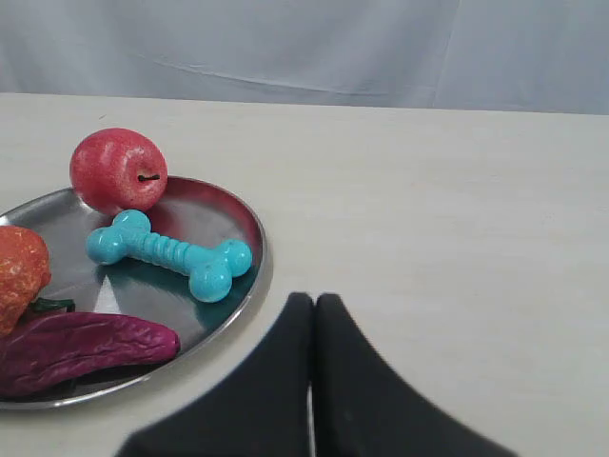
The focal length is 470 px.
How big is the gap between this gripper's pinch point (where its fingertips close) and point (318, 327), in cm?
2.4

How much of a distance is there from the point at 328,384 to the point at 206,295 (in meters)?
0.278

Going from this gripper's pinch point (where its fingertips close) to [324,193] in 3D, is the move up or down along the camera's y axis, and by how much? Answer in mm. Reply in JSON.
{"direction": "up", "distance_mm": 51}

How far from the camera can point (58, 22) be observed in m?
0.954

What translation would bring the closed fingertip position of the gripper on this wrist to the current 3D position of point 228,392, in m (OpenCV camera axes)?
(-0.013, -0.006, -0.050)

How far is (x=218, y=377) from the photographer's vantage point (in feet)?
1.010

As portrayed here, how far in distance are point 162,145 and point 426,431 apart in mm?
566

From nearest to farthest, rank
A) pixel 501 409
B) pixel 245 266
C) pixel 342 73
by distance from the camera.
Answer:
pixel 501 409
pixel 245 266
pixel 342 73

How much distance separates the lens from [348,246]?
1.367 feet

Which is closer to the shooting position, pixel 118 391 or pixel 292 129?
pixel 118 391

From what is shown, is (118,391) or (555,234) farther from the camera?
(555,234)

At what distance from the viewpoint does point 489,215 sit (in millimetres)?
450

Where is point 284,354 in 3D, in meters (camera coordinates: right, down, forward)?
(-0.003, 0.026, 0.085)

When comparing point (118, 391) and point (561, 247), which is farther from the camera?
point (561, 247)

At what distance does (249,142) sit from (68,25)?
2.082 ft

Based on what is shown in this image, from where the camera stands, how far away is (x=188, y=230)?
42.9cm

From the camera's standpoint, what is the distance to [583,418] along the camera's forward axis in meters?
0.281

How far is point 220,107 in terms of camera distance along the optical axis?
0.683 m

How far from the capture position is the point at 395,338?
1.089 ft

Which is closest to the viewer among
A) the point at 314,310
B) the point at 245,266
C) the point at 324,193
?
the point at 314,310

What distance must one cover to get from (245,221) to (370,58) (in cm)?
68.3

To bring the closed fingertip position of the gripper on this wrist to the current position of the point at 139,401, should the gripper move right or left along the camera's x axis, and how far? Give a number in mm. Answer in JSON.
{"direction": "left", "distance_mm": 104}

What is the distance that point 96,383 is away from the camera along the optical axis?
11.86 inches

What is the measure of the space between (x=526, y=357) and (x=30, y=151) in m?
0.570

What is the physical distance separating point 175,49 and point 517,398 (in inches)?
37.14

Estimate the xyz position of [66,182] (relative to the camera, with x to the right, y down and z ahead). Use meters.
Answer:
(-0.257, -0.030, 0.513)

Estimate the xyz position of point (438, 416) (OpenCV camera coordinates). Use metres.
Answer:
(0.019, 0.029, 0.067)
